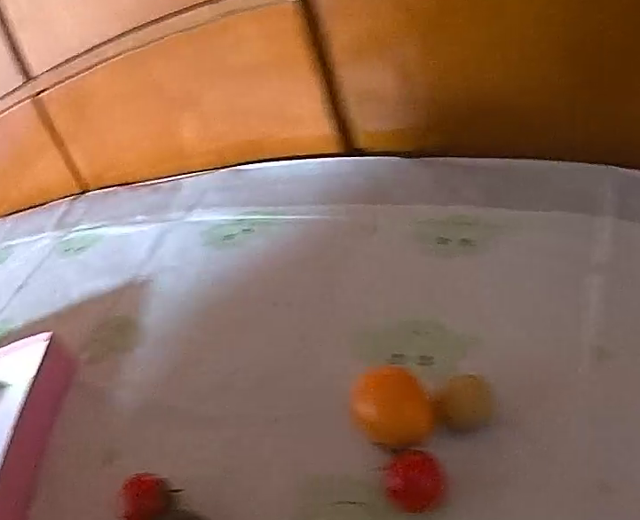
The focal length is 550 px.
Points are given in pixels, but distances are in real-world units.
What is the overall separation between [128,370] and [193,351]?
1.91 inches

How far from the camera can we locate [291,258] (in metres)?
0.36

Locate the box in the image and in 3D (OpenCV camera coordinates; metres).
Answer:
[11, 502], at (-0.187, 0.119, 0.258)

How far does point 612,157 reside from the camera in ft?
1.19

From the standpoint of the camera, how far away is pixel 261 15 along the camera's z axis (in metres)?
0.42

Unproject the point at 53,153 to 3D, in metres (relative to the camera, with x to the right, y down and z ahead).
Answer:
(-0.340, -0.153, 0.633)

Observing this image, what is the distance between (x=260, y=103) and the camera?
1.558ft

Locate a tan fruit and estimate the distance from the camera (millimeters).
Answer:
[465,400], 218 millimeters

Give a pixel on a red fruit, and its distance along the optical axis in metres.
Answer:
[414,480], 0.197 metres

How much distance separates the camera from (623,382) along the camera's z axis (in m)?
0.22

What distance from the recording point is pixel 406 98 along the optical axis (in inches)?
16.35

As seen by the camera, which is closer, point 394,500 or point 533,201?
point 394,500

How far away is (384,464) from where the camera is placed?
0.740 ft

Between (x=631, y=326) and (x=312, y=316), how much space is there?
17.4 cm

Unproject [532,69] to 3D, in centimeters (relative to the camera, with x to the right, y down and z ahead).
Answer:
(13.8, -14.3, 35.4)

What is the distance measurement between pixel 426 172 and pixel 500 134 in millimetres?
66

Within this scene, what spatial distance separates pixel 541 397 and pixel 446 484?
2.39 inches

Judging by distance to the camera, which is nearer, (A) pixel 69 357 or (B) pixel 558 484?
(B) pixel 558 484

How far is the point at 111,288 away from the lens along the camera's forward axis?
416 millimetres

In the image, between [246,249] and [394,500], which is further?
[246,249]
